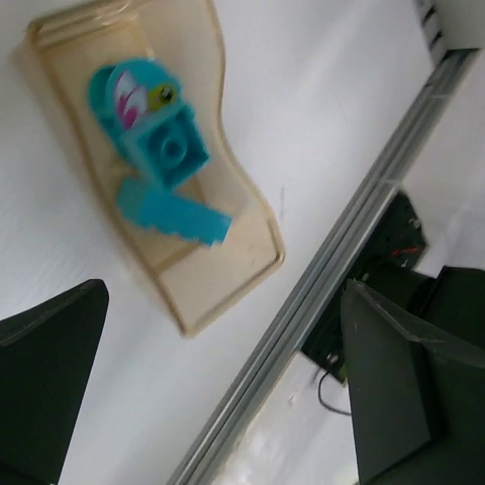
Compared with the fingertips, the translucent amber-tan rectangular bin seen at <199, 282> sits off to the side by 0.015 meters to the left.
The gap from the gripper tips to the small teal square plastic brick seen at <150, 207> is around 0.085 meters.
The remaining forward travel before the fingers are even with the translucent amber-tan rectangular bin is 0.085 meters.
